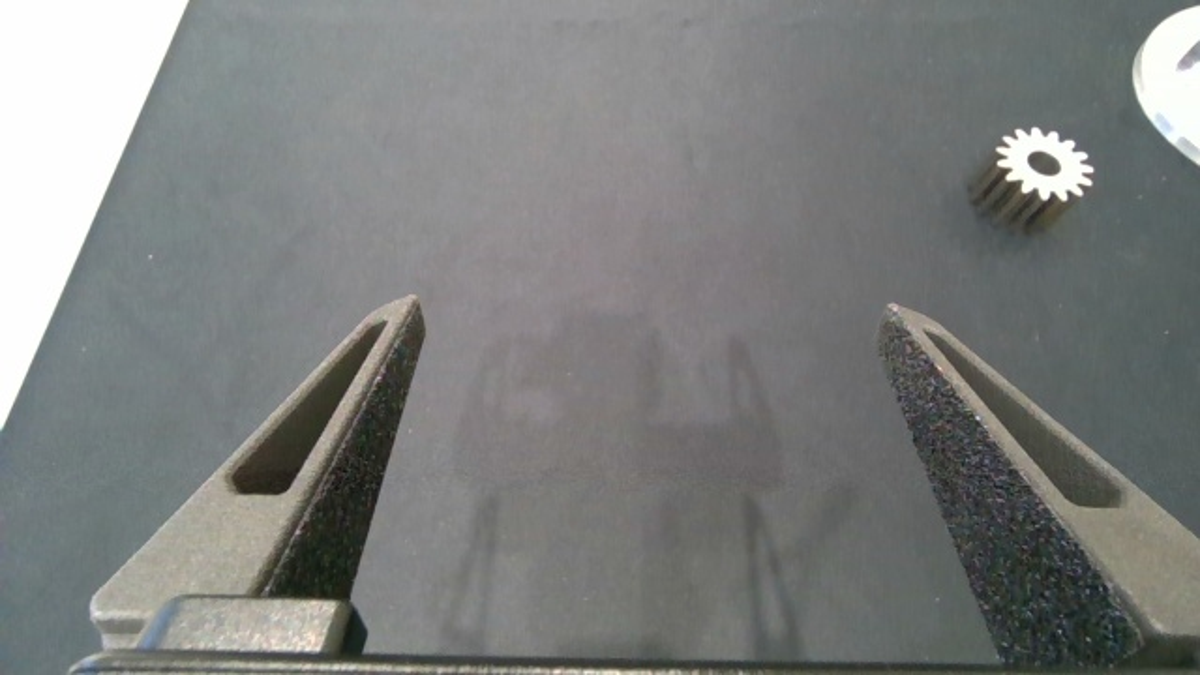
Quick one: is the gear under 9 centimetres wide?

yes

